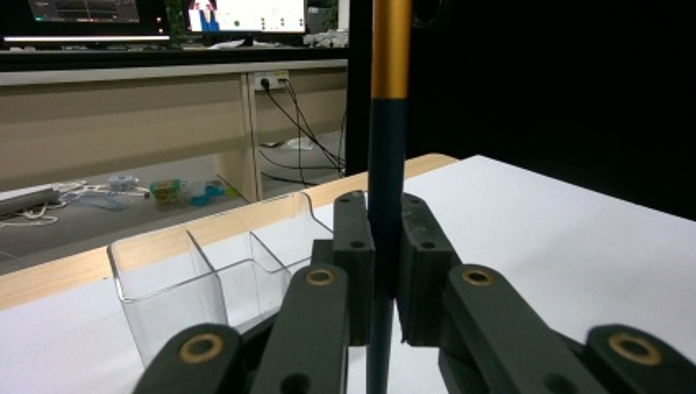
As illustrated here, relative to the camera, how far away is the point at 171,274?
0.216 metres

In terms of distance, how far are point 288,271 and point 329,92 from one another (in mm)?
1732

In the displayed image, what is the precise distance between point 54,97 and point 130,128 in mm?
253

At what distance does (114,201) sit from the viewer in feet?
6.485

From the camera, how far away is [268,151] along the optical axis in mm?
2525

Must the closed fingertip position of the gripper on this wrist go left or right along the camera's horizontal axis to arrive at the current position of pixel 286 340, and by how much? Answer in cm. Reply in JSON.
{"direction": "left", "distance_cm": 2.0}

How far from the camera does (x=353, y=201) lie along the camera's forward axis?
11.2 cm

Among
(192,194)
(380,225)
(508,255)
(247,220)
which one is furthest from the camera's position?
(192,194)

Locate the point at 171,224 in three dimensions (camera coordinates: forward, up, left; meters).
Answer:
(1.783, -0.143, 0.880)

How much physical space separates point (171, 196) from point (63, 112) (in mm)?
736

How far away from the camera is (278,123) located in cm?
177.1

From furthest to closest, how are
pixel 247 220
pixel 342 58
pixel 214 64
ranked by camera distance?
pixel 342 58 → pixel 214 64 → pixel 247 220

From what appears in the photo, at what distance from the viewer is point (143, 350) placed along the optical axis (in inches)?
6.65

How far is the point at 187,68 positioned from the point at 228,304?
1.277 metres

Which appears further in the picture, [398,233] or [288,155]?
[288,155]

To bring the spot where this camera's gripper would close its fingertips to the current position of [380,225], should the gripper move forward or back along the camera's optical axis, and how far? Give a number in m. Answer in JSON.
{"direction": "back", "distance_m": 0.019}

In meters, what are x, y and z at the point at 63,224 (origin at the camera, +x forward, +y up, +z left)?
(1.754, -0.142, 1.410)

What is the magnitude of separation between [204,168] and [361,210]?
2.435 metres

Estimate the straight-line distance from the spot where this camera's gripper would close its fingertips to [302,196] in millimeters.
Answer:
157

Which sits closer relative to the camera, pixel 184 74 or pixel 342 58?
pixel 184 74

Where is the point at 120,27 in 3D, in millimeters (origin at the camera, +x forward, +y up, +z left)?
(1559, 747, 999)

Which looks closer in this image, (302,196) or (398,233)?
(398,233)

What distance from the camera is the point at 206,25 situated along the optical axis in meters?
1.691

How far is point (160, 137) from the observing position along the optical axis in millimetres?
1510

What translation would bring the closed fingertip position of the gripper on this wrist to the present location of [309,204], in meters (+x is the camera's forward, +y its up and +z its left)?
(0.149, 0.000, 0.038)

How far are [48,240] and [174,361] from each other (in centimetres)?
207.1

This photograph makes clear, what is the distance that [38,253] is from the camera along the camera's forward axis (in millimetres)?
1532
